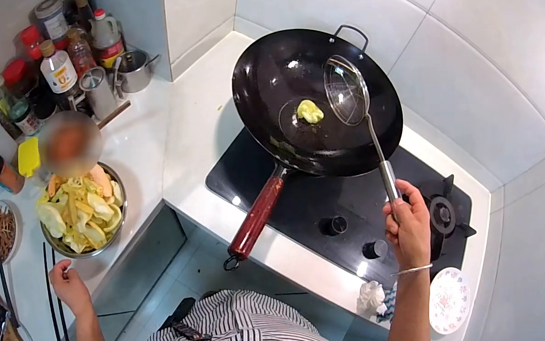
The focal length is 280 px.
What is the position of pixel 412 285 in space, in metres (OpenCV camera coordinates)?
(0.203, 0.163, 0.343)

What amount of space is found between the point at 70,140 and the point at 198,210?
35.8cm

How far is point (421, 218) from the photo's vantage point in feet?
1.19

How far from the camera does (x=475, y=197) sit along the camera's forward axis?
0.80 metres

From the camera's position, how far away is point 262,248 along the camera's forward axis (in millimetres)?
584

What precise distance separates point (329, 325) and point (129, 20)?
153.3cm

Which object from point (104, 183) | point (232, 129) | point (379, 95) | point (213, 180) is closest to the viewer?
point (104, 183)

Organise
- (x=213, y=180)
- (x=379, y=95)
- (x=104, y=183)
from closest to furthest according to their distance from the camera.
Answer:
(x=104, y=183), (x=379, y=95), (x=213, y=180)

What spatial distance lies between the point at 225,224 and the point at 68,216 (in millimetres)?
336

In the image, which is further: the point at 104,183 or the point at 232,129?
the point at 232,129

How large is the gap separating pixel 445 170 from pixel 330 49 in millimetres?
538

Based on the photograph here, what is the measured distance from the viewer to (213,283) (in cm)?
124.9

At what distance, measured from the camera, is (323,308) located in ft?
3.95

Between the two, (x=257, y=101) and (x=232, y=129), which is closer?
(x=257, y=101)

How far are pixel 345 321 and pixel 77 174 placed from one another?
1.31 m

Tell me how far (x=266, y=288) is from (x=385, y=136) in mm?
968

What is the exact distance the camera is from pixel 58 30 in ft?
1.77

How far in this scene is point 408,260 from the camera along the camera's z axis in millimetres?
345

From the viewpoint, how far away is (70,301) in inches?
13.78

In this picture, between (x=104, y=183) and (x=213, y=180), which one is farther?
(x=213, y=180)

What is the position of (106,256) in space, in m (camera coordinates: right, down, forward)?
(-0.358, 0.191, 0.515)

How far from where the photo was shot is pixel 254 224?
40.6 centimetres

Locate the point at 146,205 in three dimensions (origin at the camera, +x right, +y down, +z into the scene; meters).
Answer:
(-0.283, 0.079, 0.585)
